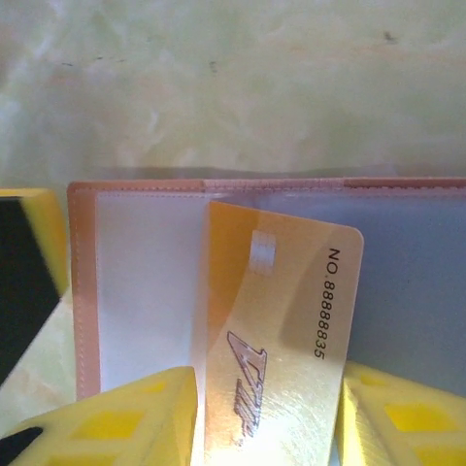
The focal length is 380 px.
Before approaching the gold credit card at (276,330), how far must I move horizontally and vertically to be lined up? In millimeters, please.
Move the gripper 3 mm to the right and 14 mm up.
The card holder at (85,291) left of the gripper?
yep
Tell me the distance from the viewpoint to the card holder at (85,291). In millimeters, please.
It's 149 mm away.
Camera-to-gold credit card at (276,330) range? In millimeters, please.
It's 89 mm away.
